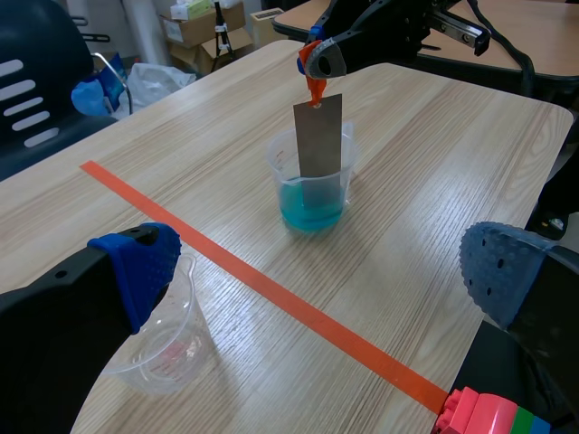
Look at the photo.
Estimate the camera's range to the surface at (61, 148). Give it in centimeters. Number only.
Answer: 111.4
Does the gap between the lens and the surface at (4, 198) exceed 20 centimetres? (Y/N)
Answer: Y
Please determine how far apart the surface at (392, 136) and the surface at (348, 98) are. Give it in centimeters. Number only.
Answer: 13.0
